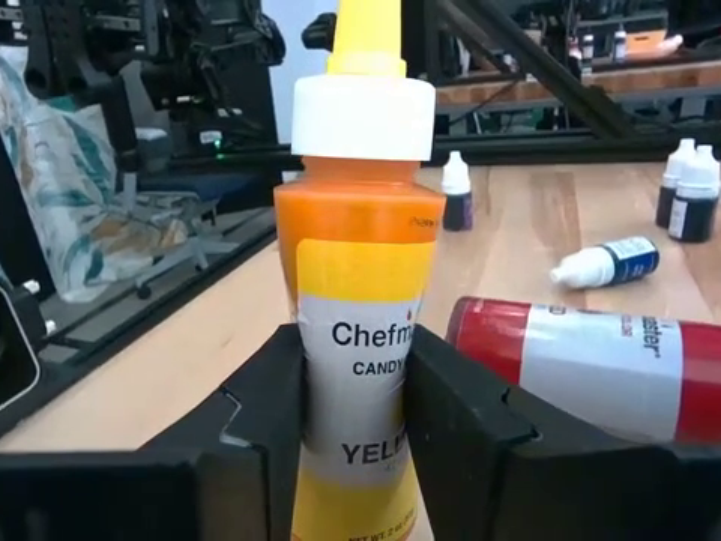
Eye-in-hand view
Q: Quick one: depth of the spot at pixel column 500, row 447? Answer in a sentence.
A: The spot at pixel column 500, row 447 sits about 6.4 centimeters away.
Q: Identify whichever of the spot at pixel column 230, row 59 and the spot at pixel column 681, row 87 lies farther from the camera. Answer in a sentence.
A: My answer is the spot at pixel column 681, row 87.
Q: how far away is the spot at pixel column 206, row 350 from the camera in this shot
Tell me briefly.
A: Roughly 20.3 centimeters from the viewpoint.
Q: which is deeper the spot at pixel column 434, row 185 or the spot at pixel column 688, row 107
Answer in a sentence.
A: The more distant is the spot at pixel column 688, row 107.
